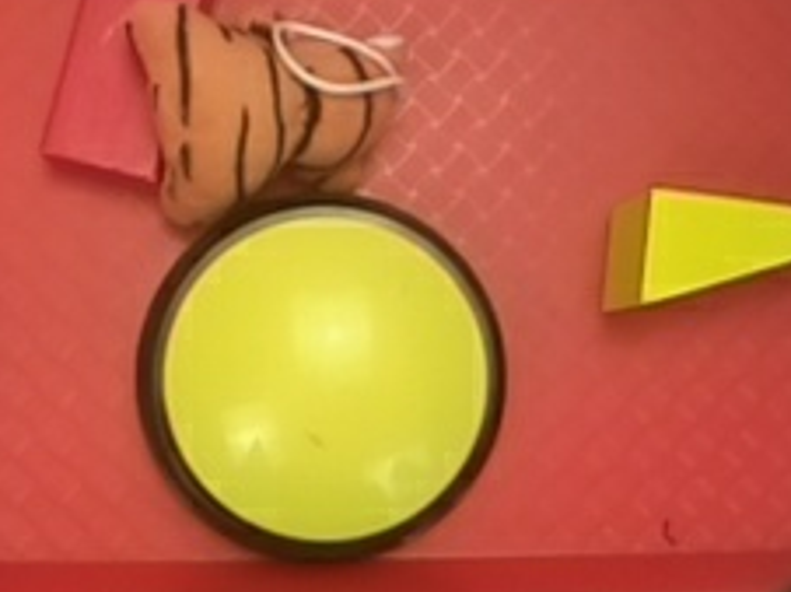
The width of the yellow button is 0.078 m.
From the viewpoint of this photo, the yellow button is 0.250 m away.
